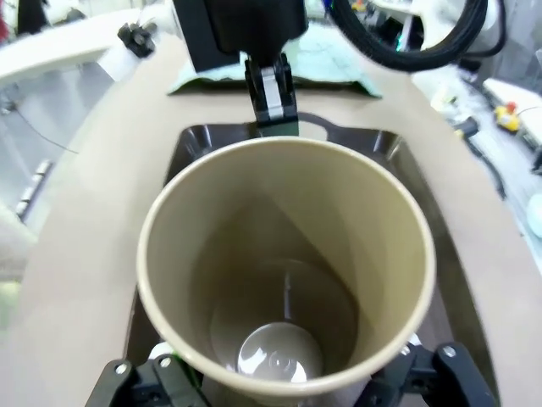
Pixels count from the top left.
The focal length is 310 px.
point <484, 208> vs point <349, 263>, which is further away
It's point <484, 208>.
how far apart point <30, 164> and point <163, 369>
approx 224.8 centimetres
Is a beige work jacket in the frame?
nope
